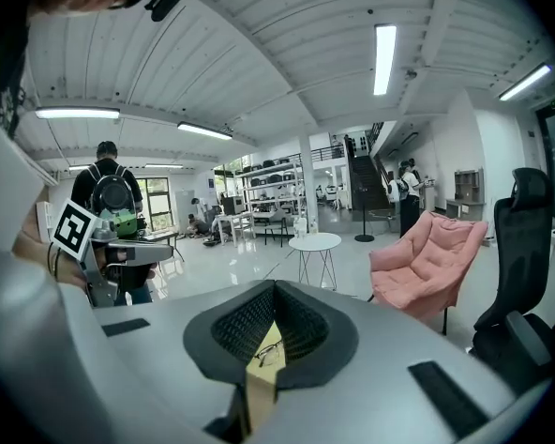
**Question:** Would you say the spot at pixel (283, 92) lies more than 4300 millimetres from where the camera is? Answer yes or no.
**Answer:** no

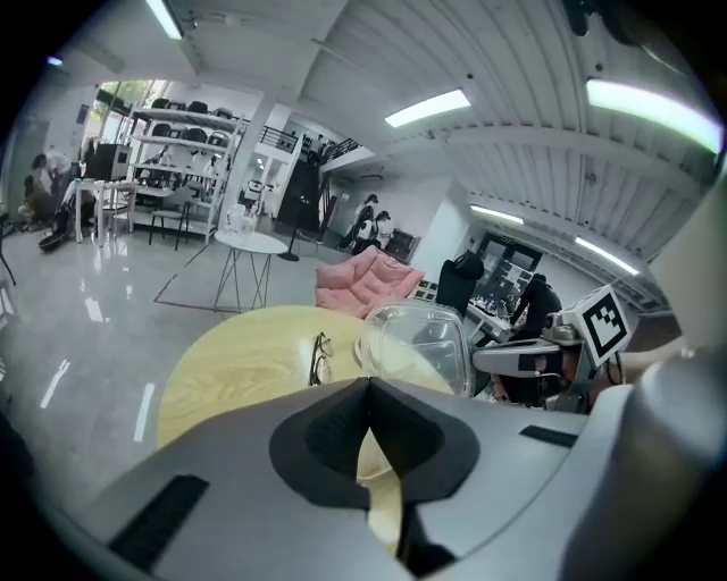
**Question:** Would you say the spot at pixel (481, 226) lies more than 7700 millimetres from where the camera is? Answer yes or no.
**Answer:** no

